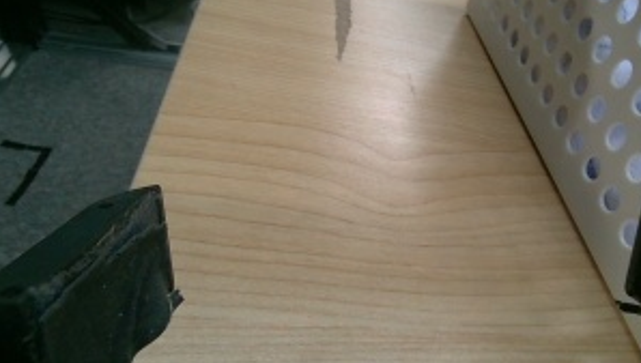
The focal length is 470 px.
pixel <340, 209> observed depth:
161 mm
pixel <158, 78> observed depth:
1209 mm
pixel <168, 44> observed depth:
1259 mm
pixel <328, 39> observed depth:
237 mm
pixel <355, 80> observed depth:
217 mm
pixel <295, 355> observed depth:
123 mm
